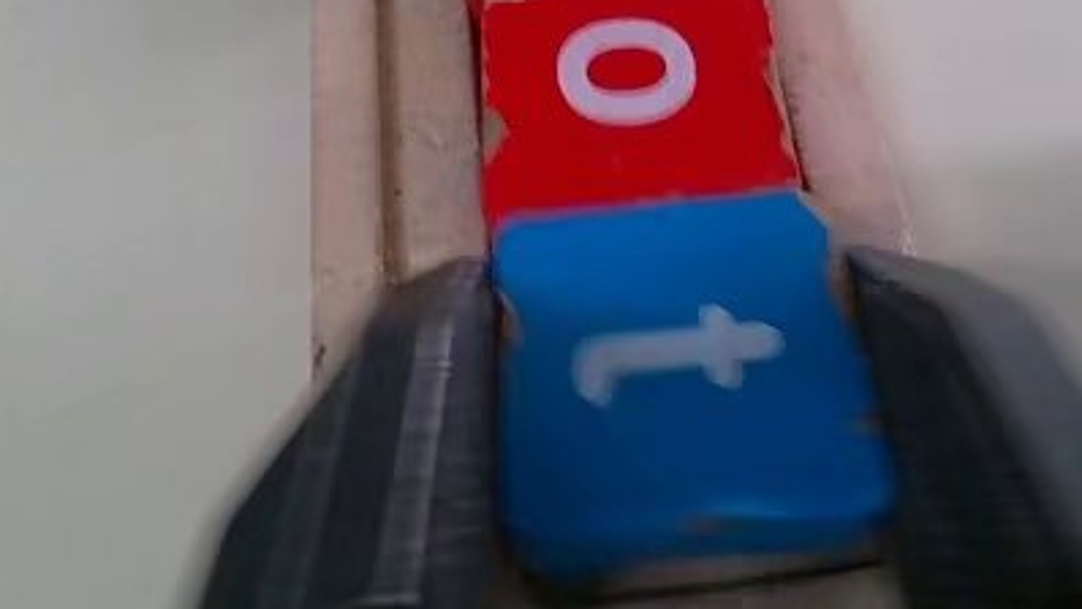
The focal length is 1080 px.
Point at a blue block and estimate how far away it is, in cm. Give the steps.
Position in the image: (686, 373)
Edge pixels: (663, 206), (704, 557)
Apparent size = sqrt((704 - 663)^2 + (557 - 206)^2) = 353 px
Real size: about 3.0 cm
Depth = focal length * real size / apparent size = 1080 * 3.0 / 353 = 9.2 cm
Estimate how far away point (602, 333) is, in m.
0.09
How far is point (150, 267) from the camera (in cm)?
11.7
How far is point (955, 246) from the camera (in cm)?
11.2
